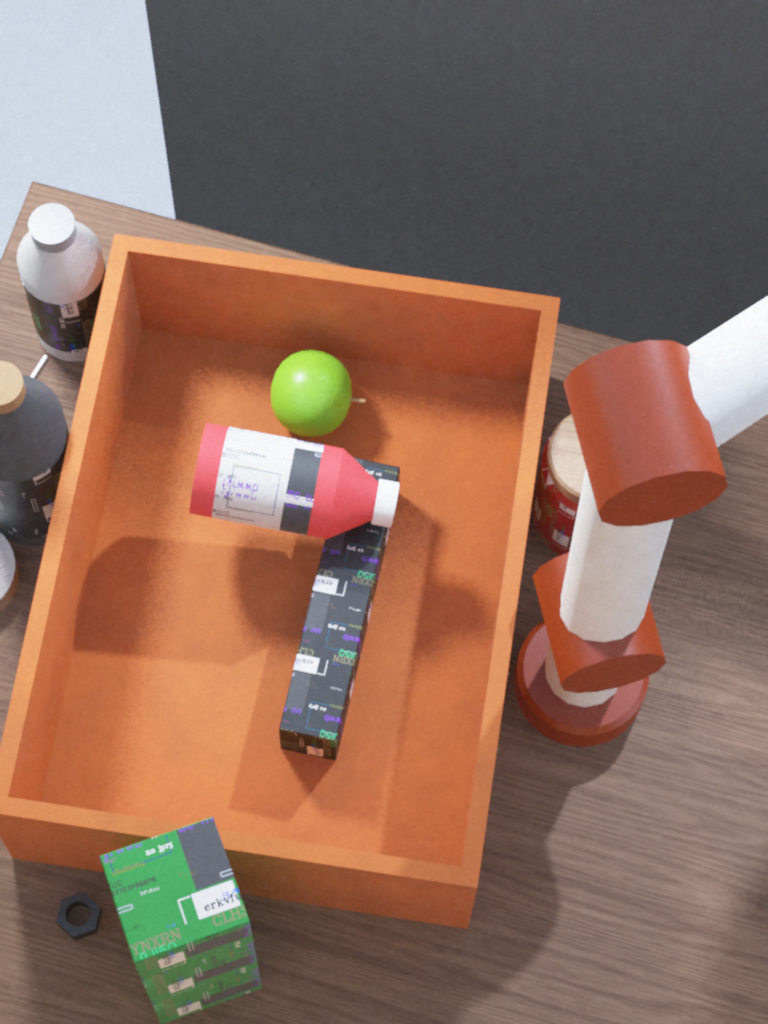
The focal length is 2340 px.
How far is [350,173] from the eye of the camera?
6.875ft

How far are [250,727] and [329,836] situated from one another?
0.299ft

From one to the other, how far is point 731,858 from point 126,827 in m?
0.403

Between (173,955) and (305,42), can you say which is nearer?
(173,955)

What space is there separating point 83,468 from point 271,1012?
369 mm

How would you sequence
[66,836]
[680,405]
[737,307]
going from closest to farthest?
1. [680,405]
2. [66,836]
3. [737,307]

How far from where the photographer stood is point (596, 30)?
1786mm

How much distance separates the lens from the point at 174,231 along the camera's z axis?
1.699m

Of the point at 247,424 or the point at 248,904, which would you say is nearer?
the point at 248,904

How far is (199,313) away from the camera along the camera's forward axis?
64.12 inches

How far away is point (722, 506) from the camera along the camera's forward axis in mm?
1625

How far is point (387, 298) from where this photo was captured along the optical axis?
156.3 centimetres

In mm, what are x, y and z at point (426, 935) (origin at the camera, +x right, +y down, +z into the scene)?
(27, 273, 1511)

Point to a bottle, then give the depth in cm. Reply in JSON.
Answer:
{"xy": [286, 484], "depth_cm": 150.9}

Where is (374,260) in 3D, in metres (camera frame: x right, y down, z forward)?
(-0.009, -0.240, 2.235)

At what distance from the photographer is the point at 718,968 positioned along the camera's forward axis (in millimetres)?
1506

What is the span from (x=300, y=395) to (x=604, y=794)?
1.104ft

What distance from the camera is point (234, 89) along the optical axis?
2020 millimetres
